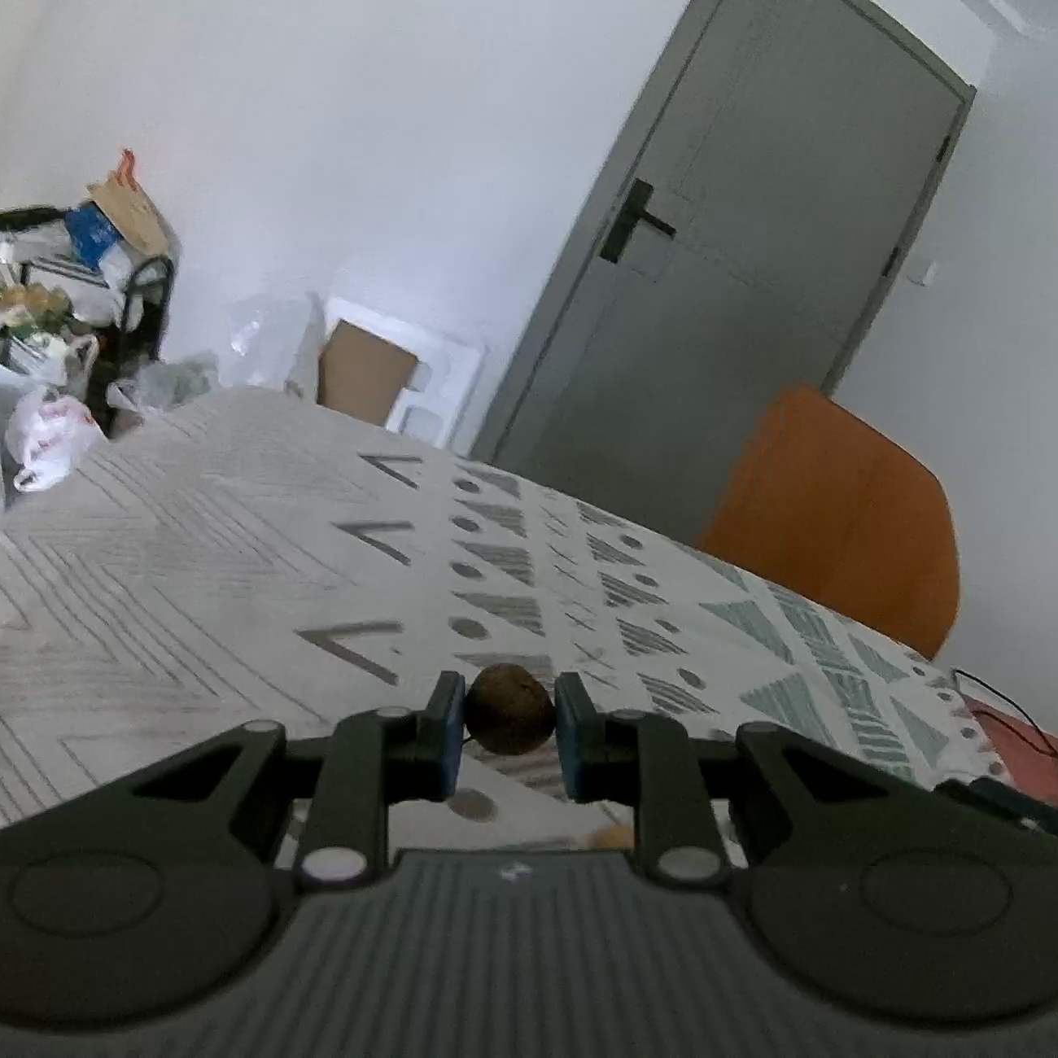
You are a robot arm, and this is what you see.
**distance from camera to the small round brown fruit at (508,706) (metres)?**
about 0.132 m

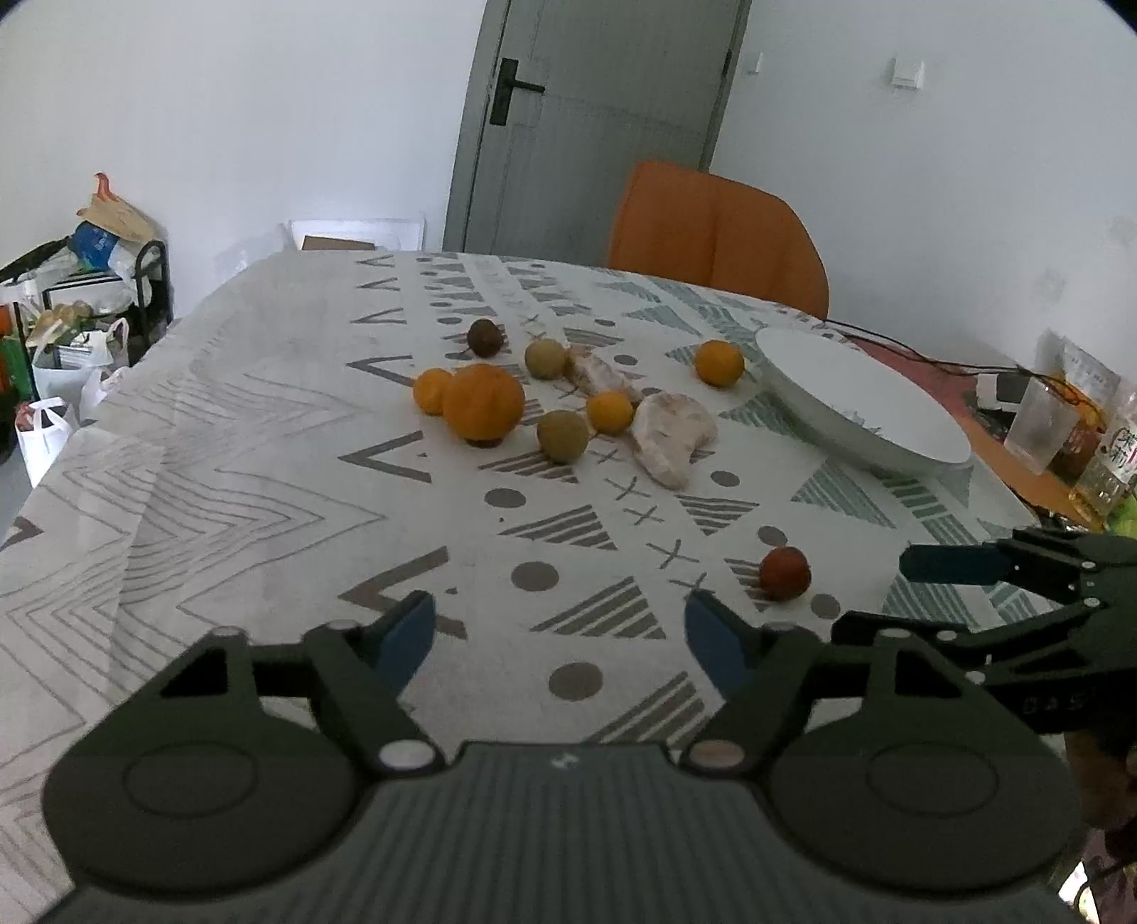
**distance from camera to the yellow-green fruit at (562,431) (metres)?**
about 0.267 m

